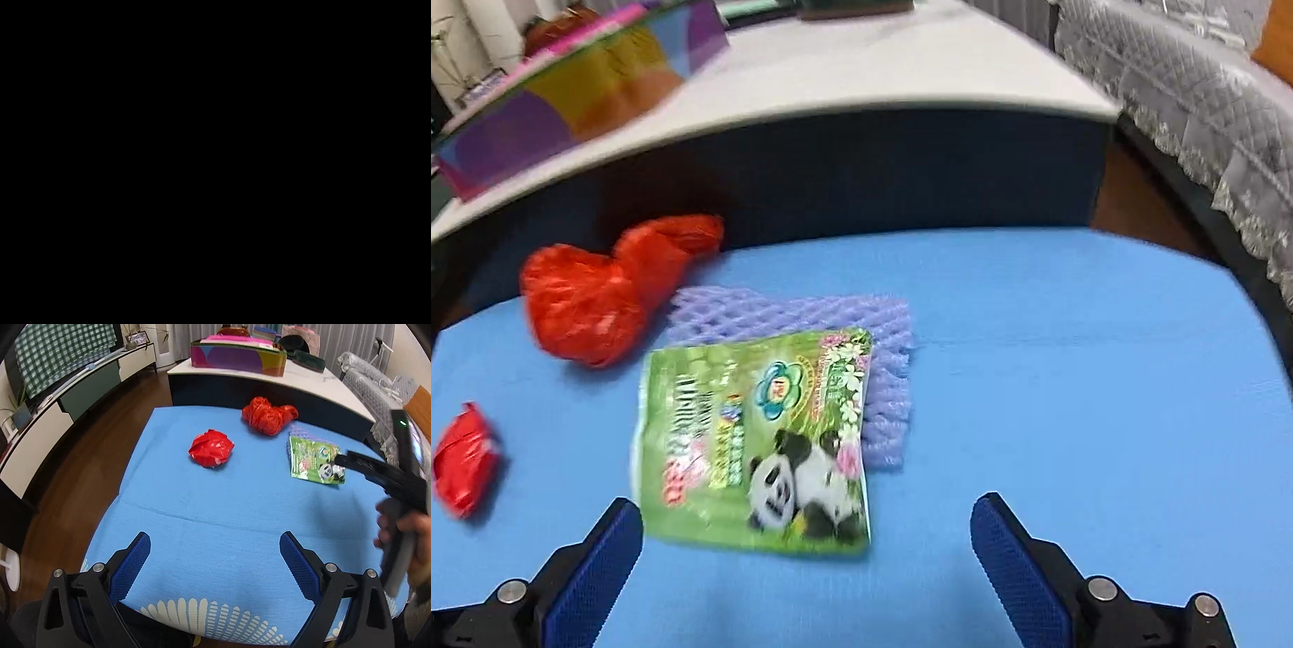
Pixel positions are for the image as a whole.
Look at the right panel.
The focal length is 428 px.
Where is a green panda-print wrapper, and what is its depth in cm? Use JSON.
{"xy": [758, 453], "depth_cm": 17.9}
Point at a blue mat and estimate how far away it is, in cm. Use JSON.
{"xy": [1049, 363], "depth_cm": 18.7}
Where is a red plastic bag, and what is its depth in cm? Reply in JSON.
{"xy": [605, 293], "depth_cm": 22.4}
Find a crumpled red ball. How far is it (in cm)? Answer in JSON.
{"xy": [466, 460], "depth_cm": 20.6}
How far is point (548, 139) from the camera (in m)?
0.233
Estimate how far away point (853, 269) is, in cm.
23.8
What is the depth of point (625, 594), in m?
0.173
